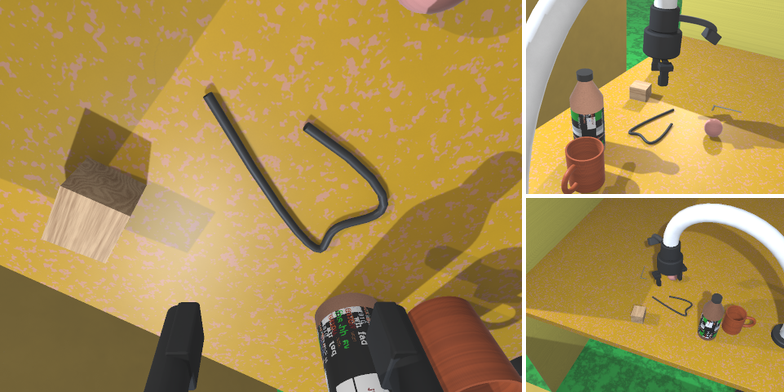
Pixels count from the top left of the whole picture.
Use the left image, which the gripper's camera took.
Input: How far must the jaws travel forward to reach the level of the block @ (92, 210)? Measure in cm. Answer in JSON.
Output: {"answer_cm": 8.1}
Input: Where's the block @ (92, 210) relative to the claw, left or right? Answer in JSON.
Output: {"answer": "left"}
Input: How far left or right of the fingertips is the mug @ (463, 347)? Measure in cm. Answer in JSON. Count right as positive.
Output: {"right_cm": 15.3}
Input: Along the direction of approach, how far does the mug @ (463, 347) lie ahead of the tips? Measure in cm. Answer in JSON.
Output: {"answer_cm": 7.8}
